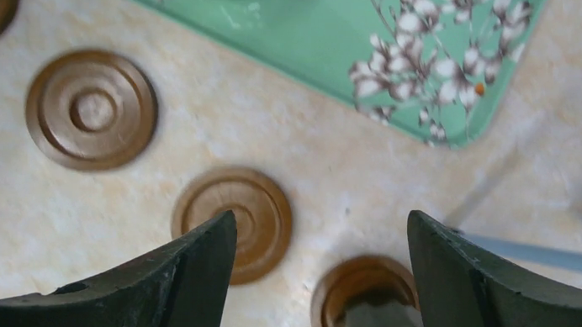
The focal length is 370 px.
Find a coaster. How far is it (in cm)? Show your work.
Pixel: (92, 105)
Edges: (25, 110), (156, 110)
Apparent size = 156 − 25 = 131 px
Actual size ≈ 11.2 cm
Distance = focal length × actual size ÷ apparent size = 370 × 11.2 ÷ 131 = 31.6 cm
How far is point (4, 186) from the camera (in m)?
0.323
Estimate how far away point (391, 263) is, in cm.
34.5
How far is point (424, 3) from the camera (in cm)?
34.3
